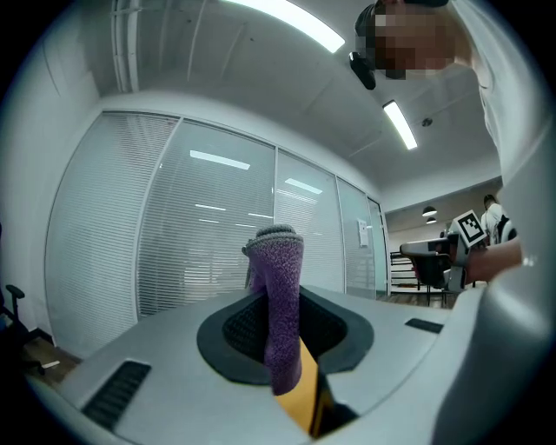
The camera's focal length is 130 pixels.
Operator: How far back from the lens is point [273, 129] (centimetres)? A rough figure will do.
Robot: ~150 centimetres.
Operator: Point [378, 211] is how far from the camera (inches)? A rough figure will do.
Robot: ~110 inches.
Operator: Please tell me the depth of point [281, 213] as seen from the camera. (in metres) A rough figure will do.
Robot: ~1.30 metres.
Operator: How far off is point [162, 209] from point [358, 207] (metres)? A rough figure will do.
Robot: ~2.66 metres.
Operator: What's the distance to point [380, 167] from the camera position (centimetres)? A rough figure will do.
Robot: ~309 centimetres.
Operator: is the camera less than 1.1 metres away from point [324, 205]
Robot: No.
